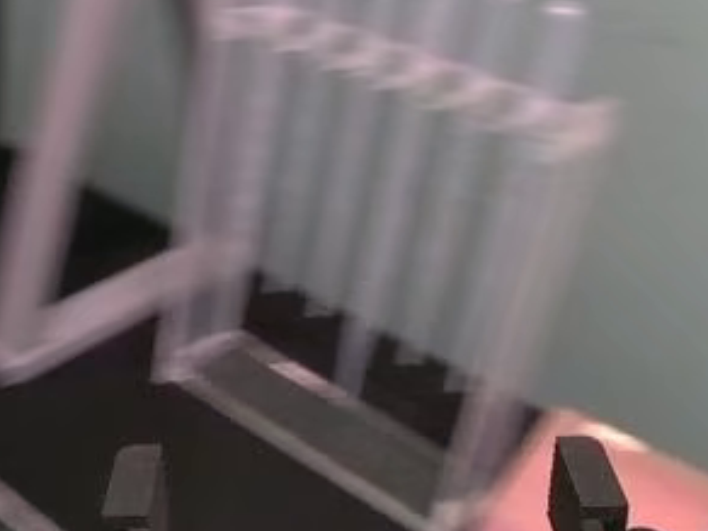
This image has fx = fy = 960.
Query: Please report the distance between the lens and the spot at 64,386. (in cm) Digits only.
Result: 44.2
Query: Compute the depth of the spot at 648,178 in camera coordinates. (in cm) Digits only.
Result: 72.9
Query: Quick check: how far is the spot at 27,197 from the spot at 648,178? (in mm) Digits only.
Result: 487
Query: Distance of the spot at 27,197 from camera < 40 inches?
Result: Yes.
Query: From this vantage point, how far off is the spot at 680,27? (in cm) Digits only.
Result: 67.9
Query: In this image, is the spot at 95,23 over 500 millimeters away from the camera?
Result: No.
